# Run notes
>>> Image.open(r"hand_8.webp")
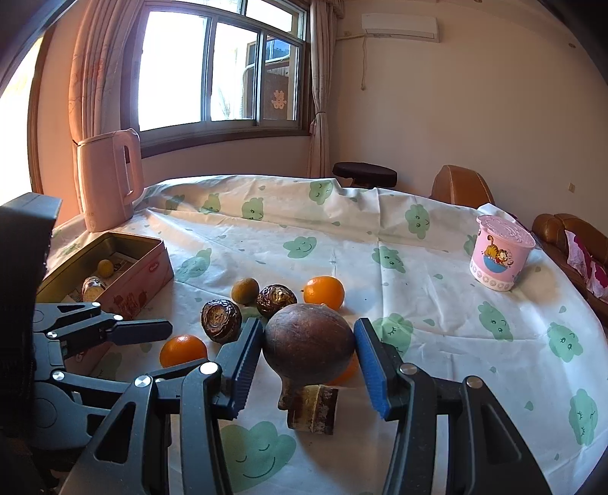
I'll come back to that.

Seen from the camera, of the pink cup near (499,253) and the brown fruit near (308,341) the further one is the pink cup.
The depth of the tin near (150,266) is 8 inches.
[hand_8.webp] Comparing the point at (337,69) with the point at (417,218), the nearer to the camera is the point at (417,218).
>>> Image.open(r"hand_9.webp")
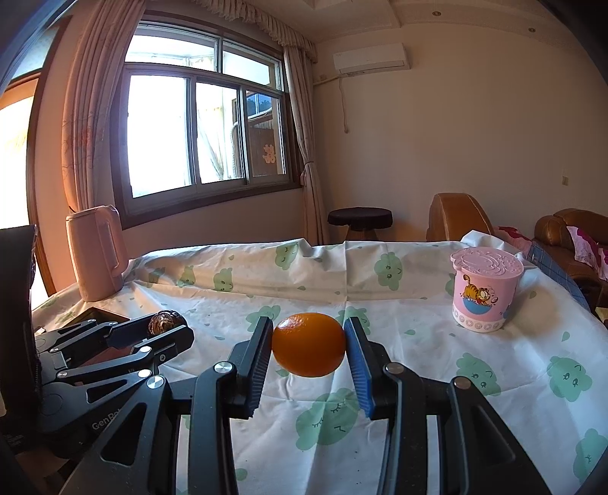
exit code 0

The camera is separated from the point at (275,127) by 82 inches.
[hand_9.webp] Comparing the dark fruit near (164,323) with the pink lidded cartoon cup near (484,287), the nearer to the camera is the dark fruit.
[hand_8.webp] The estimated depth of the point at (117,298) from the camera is 7 inches.
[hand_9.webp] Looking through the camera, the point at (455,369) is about 7 inches away.
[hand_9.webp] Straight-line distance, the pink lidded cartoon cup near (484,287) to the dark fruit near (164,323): 12 inches.
